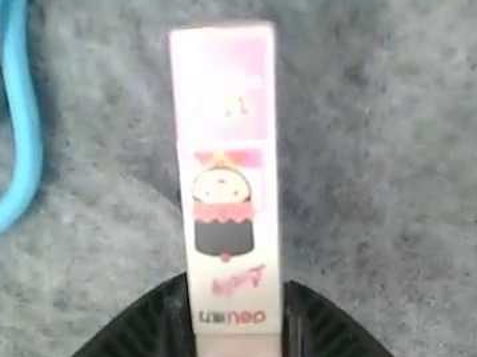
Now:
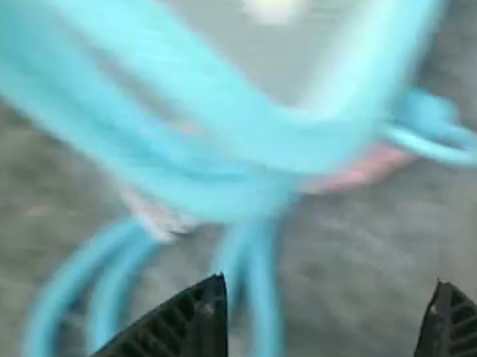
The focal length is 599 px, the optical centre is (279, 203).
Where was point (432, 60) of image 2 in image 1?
out of view
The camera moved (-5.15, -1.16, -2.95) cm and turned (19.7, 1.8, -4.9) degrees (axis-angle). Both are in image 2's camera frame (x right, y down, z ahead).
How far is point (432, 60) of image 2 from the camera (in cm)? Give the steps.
Same point in image 1: out of view, so can't triangulate
Estimated depth ≈ 17.2 cm
